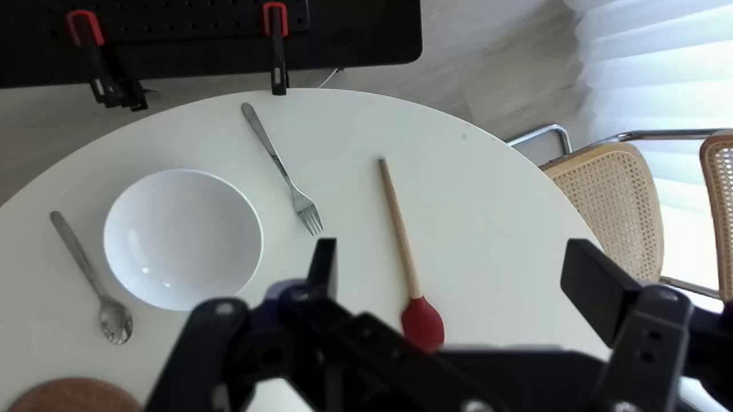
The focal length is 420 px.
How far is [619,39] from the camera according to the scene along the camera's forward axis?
1.42 metres

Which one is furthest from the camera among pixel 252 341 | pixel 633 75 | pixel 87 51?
pixel 633 75

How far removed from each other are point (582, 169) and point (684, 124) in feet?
1.69

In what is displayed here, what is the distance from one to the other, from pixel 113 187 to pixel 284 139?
0.22m

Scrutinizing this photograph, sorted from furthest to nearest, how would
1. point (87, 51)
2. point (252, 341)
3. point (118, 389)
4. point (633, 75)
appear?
point (633, 75) → point (118, 389) → point (87, 51) → point (252, 341)

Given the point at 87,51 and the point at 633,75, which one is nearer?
the point at 87,51

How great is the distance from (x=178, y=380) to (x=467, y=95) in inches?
62.53

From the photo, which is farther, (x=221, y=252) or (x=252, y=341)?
(x=221, y=252)

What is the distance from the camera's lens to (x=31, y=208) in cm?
51.5

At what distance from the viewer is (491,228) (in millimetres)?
656

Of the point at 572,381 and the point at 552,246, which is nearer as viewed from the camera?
the point at 572,381

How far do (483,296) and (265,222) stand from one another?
362 mm

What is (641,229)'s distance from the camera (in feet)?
3.85

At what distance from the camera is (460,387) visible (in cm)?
7.4

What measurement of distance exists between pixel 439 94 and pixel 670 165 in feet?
2.68

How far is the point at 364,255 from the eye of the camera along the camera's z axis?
2.037 feet

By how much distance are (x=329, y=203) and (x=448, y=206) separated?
179mm

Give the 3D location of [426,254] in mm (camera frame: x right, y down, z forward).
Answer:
(87, 72, 642)

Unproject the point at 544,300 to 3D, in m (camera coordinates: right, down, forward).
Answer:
(0.294, 0.157, 0.706)

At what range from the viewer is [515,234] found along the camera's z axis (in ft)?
2.19

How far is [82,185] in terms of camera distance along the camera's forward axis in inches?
20.58

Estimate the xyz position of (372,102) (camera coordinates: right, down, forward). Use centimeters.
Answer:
(0.4, -14.5, 58.2)

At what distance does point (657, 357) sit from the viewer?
8.5 cm
